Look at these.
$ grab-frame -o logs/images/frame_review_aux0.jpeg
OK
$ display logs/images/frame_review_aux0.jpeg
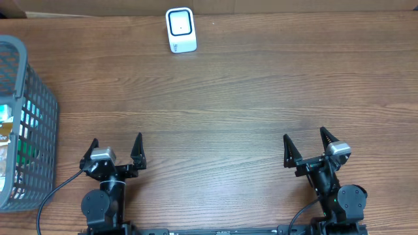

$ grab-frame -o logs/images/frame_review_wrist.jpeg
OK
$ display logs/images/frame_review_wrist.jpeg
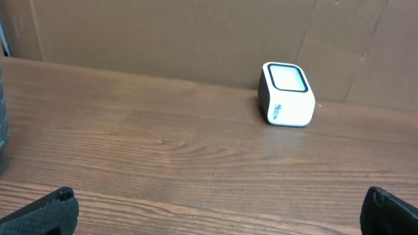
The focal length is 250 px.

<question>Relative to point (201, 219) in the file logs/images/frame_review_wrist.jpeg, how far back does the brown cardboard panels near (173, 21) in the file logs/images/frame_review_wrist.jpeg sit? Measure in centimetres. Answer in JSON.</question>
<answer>{"estimate_cm": 29.4}</answer>
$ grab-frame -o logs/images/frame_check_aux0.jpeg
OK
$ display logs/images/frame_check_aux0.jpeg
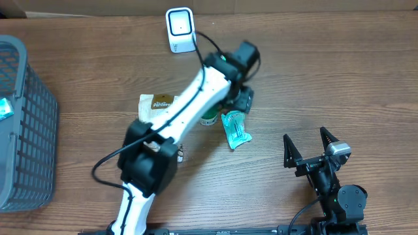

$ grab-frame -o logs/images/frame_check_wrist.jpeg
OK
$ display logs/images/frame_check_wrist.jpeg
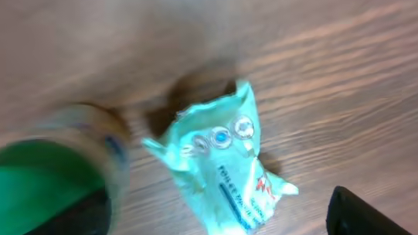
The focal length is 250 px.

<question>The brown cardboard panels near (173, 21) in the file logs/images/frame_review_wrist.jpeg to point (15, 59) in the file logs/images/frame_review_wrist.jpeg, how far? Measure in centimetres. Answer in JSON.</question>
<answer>{"estimate_cm": 40.9}</answer>
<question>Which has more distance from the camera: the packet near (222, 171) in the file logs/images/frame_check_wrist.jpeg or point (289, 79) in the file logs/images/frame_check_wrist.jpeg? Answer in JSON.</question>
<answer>{"estimate": "point (289, 79) in the file logs/images/frame_check_wrist.jpeg"}</answer>
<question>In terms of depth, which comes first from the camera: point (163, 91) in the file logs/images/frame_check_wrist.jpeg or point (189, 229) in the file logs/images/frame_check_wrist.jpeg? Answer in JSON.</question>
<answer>{"estimate": "point (163, 91) in the file logs/images/frame_check_wrist.jpeg"}</answer>
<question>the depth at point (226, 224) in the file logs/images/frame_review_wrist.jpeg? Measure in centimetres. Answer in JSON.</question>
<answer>{"estimate_cm": 28.5}</answer>
